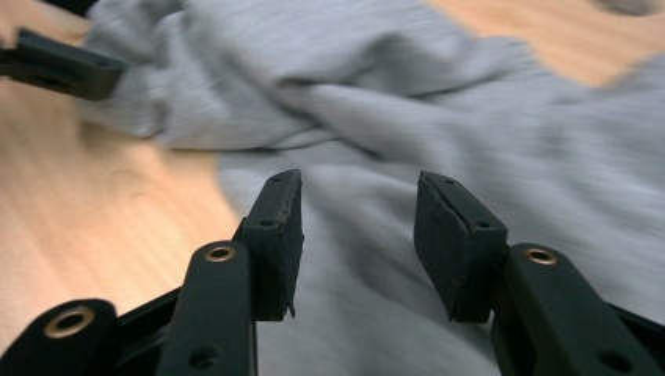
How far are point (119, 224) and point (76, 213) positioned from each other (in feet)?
0.081

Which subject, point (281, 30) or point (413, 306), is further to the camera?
point (281, 30)

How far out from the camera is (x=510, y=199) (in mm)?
170

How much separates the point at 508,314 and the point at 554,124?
17.5cm

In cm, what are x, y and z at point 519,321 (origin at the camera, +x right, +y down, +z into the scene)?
(3.6, 2.6, 6.5)

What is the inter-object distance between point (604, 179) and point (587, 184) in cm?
1.1

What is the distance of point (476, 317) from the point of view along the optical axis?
0.080m

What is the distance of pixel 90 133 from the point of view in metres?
0.198

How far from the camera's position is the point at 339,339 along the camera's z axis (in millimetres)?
135

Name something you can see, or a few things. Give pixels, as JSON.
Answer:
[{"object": "grey cloth", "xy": [408, 101]}]

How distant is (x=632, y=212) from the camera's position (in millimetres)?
168

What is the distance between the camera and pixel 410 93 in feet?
0.642

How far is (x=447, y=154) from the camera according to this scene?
7.06 inches

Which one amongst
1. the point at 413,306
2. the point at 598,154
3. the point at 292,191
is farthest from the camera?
the point at 598,154

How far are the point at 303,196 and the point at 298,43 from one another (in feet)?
0.253

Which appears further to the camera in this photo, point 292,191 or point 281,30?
point 281,30

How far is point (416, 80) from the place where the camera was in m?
0.192

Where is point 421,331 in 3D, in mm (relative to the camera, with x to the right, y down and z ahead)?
(36, 58, 137)
